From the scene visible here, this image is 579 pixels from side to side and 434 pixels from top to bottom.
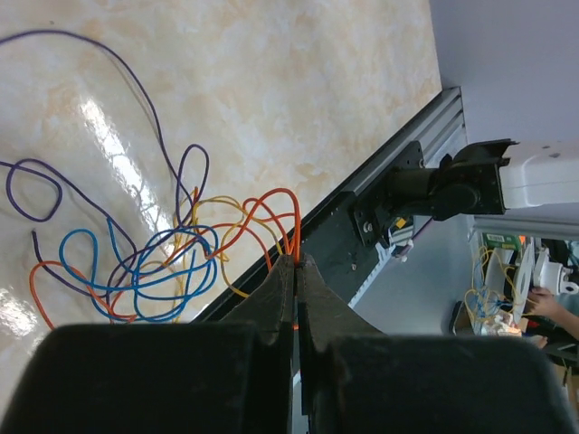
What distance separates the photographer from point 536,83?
1.912 ft

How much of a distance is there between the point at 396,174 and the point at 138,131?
33.3 centimetres

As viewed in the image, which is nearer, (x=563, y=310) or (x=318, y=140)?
(x=318, y=140)

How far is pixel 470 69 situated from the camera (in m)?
0.63

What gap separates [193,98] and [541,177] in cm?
33.0

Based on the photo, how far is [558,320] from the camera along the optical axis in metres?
1.19

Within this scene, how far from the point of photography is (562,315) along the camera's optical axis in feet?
3.86

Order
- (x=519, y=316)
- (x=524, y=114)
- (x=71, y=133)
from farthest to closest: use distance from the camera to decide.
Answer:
(x=519, y=316) → (x=524, y=114) → (x=71, y=133)

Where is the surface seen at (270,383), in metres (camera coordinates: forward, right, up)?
(0.052, -0.004, -0.025)

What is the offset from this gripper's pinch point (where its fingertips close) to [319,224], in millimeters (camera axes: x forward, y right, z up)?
(239, 27, 11)

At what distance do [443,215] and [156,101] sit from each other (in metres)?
0.33

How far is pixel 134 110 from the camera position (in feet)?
0.78

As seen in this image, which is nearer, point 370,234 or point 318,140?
point 318,140

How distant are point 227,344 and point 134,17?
265mm

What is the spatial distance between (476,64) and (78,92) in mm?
641

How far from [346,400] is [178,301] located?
0.27 m

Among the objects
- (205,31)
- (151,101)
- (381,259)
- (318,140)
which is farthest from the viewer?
(381,259)

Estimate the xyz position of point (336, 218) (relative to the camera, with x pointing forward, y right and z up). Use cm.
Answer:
(40.8, 4.8, -0.1)

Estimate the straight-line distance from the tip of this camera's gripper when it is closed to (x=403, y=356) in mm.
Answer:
118

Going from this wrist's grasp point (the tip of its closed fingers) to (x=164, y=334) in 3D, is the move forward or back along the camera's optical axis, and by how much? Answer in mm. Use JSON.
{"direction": "back", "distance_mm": 115}

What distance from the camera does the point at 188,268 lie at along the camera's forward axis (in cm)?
27.7

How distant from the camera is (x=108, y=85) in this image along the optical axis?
0.22m

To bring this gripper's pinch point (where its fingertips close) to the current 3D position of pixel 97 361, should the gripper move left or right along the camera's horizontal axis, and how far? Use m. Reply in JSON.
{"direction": "left", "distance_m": 0.019}

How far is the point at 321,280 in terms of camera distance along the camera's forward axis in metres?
0.11

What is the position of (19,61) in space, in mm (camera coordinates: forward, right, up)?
(191, -150, 85)

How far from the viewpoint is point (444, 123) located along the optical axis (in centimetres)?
62.0
